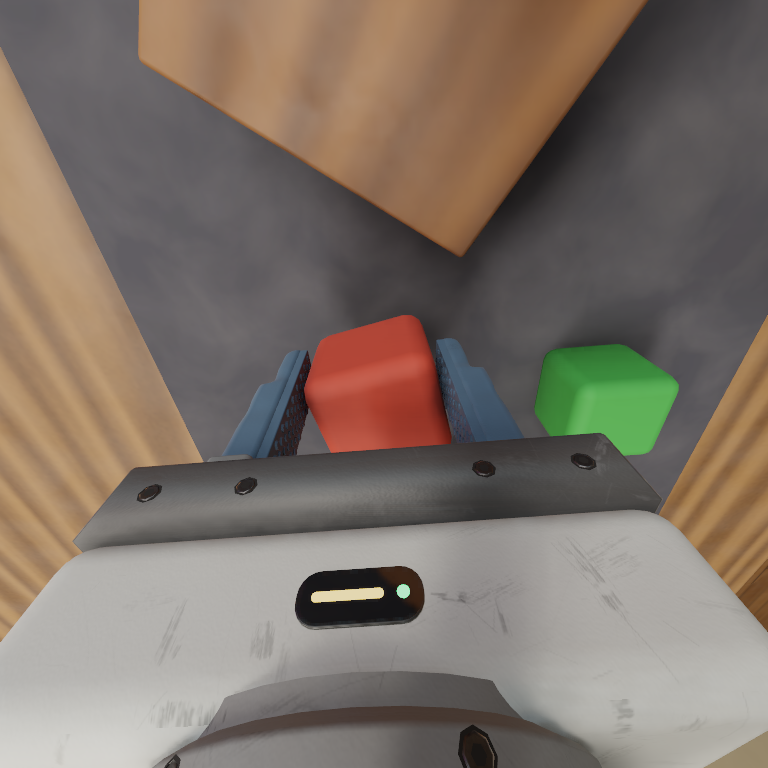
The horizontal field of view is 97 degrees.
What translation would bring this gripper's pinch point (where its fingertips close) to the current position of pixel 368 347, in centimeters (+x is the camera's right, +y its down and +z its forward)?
(-0.2, -0.5, -2.0)

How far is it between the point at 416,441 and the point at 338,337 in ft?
0.20

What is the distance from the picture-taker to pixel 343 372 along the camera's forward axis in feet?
0.43

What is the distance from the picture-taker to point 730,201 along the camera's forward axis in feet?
0.58

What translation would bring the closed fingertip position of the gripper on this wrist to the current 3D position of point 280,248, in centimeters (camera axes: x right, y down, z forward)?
(-5.1, -6.3, 1.9)

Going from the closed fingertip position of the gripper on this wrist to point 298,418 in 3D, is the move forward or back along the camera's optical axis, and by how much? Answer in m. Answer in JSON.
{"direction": "back", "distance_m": 0.032}

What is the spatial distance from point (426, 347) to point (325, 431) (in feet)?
0.18

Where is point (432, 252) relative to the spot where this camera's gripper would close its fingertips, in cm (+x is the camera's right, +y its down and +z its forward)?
(3.2, -6.2, 2.2)

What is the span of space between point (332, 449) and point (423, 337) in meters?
0.06

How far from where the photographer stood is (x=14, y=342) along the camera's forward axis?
0.697 ft

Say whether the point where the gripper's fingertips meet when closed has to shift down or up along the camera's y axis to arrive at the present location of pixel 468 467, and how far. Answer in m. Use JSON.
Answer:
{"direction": "down", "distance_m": 0.028}

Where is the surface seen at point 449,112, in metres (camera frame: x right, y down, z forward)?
(0.022, -0.090, 0.111)

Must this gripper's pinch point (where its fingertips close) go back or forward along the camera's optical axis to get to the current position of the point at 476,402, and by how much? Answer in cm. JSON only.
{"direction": "back", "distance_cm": 5.2}

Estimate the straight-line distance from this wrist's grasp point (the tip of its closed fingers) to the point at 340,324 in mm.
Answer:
55

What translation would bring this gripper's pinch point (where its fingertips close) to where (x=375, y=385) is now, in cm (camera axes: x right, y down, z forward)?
(0.2, 1.1, -3.5)

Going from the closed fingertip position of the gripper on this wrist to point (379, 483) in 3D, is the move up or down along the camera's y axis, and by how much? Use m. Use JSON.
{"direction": "down", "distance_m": 0.031}

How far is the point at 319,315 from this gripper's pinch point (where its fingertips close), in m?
0.06

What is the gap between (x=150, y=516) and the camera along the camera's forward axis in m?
0.07

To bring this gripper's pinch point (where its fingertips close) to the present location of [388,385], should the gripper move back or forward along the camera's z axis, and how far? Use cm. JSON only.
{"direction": "back", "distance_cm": 3.5}

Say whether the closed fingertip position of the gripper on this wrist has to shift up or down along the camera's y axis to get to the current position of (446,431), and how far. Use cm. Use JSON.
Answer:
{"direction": "down", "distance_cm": 3.1}
